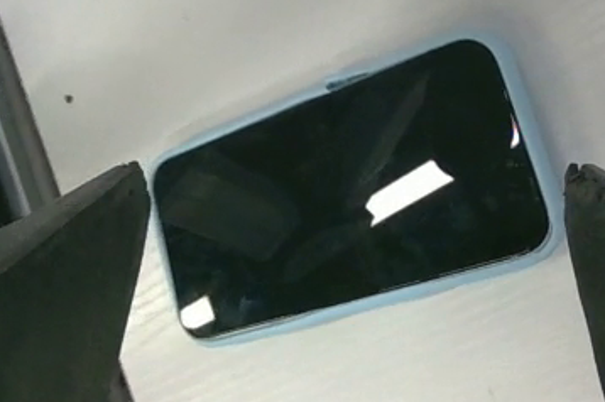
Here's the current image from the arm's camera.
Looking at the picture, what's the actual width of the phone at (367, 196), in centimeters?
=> 7.6 centimeters or so.
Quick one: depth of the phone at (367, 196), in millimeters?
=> It's about 242 millimeters away.
